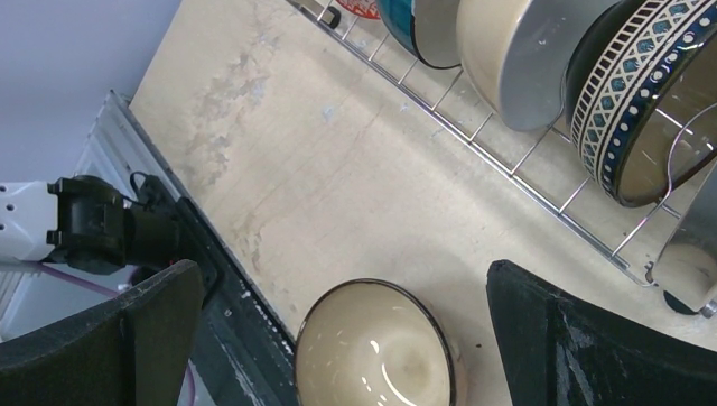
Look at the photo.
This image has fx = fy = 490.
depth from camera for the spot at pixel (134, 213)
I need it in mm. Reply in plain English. Looks like 513mm.
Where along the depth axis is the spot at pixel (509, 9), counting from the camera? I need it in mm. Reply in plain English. I'd estimate 224mm.
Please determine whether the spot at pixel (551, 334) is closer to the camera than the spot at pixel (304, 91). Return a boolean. True
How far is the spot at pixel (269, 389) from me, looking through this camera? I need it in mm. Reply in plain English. 449mm, roughly.
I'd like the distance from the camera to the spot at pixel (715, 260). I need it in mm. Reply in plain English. Approximately 146mm.
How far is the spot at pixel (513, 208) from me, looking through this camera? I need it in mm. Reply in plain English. Somewhere near 350mm.
